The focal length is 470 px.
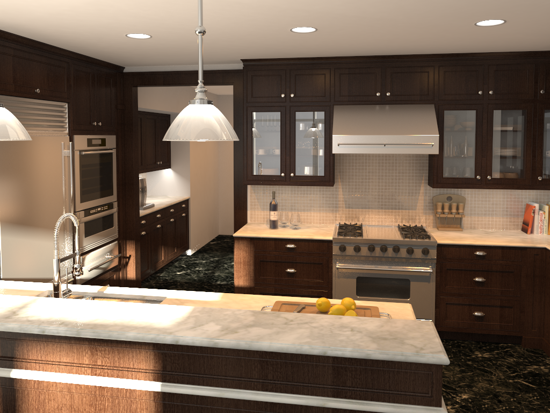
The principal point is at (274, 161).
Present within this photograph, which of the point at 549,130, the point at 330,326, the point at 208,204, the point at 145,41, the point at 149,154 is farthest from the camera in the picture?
the point at 208,204

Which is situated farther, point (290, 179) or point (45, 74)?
point (290, 179)

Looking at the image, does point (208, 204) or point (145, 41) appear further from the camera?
point (208, 204)

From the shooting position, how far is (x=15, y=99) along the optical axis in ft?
11.9

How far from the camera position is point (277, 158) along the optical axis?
4715 millimetres

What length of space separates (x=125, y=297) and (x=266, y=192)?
2438mm

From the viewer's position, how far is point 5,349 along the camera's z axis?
1.89 metres

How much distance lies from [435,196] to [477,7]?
230 cm

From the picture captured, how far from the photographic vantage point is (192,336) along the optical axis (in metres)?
1.74

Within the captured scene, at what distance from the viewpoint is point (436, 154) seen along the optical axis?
4.17 meters

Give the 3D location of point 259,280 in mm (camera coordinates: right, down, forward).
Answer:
(-150, 1129, 4491)

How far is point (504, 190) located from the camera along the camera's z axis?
4.65 m

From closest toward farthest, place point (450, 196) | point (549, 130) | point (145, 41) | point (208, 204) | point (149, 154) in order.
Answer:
point (145, 41) < point (549, 130) < point (450, 196) < point (149, 154) < point (208, 204)

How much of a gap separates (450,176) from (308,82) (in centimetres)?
161

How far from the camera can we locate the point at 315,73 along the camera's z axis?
15.1ft

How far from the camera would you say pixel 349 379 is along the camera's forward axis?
1664 millimetres

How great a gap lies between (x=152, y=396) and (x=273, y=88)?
3348 millimetres

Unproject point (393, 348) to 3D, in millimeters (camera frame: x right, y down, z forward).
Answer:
(411, 646, 1640)

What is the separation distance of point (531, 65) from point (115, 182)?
4.24 metres

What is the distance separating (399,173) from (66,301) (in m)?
3.52

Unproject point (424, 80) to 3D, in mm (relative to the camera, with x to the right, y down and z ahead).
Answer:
(1398, -756, 4448)

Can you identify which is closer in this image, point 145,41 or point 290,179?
point 145,41

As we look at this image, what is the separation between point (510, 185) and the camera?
436 cm
